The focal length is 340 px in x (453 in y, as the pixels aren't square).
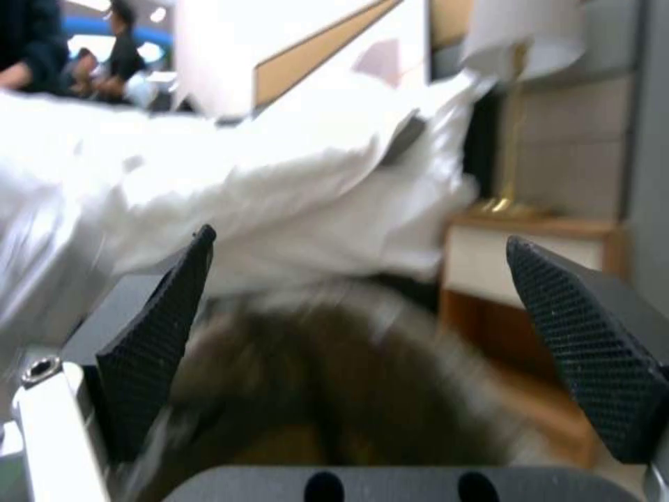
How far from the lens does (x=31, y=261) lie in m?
0.412

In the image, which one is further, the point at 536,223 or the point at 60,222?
the point at 536,223

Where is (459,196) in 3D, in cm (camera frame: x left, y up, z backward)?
(-37.7, 11.5, -104.6)

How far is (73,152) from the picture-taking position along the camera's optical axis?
443 millimetres

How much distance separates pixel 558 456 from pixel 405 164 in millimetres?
685

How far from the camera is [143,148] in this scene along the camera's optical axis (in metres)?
0.507

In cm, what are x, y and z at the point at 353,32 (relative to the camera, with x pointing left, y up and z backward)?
(-8.1, 76.7, -162.8)

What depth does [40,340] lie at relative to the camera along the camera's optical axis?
1.568 ft

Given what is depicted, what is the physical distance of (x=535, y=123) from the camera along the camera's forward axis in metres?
1.065

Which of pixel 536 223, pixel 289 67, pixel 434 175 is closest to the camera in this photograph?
pixel 536 223

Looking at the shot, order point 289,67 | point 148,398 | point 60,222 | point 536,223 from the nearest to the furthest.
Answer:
point 148,398, point 60,222, point 536,223, point 289,67

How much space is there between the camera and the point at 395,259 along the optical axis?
34.96 inches

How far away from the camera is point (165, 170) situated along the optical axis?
0.508 m

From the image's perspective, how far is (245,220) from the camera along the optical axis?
598mm

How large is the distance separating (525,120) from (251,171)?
3.050ft

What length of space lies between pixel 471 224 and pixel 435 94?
1.416 ft

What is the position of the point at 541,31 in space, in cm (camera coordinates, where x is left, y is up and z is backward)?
(-48.7, 38.2, -80.6)

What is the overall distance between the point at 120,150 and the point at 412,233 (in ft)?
2.249

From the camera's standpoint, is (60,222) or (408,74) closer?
(60,222)

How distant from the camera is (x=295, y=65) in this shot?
2.017 m

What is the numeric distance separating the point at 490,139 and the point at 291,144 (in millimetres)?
801

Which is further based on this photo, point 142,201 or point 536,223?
point 536,223

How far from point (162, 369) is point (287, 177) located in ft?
1.831
